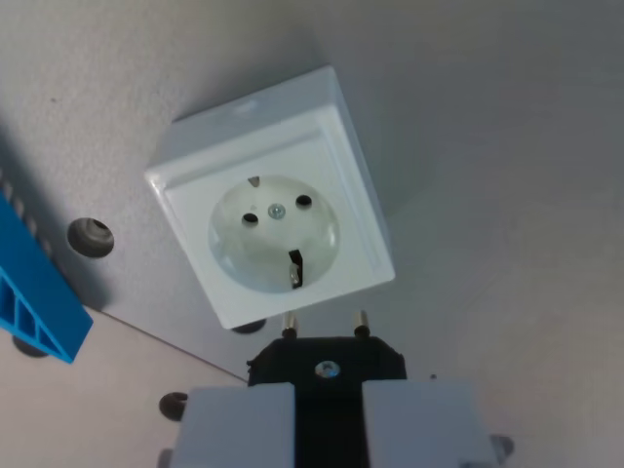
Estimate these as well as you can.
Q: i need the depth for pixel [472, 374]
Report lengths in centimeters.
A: 26.6 cm.
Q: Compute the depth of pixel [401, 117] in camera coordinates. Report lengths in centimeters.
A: 21.4 cm.
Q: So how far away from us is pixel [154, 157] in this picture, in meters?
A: 0.184 m.
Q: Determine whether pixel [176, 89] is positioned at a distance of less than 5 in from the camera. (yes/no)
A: No.
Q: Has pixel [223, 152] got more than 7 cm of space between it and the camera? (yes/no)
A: Yes.
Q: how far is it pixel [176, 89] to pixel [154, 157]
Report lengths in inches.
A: 1.5 in.
